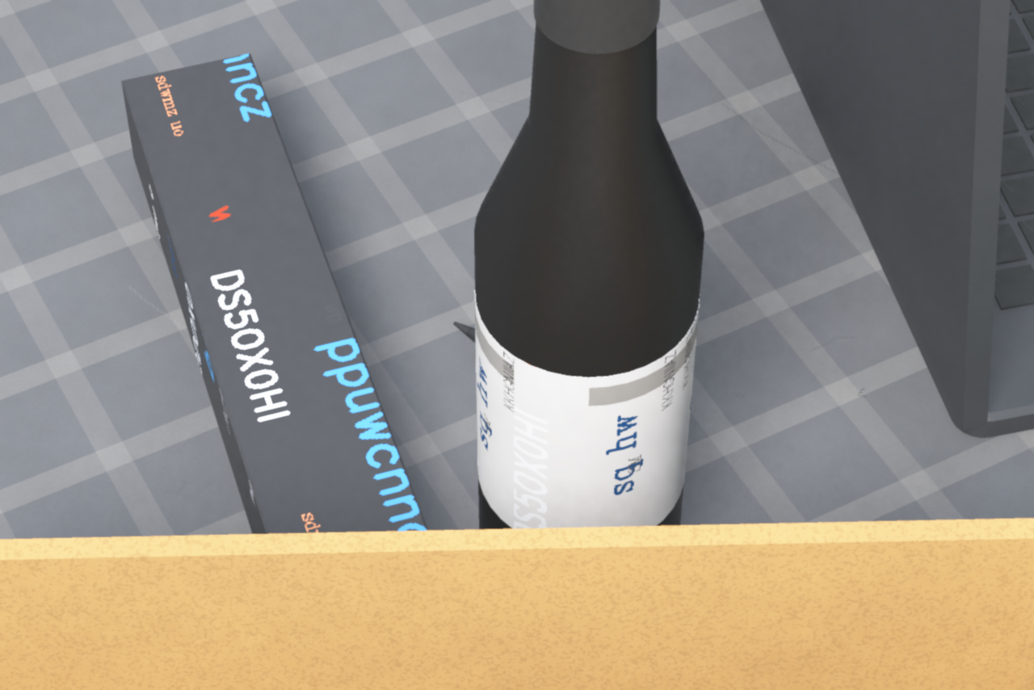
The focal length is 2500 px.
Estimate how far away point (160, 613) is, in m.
0.62
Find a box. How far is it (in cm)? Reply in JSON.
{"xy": [264, 307], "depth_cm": 76.8}
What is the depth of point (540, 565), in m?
0.61
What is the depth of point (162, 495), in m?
0.77
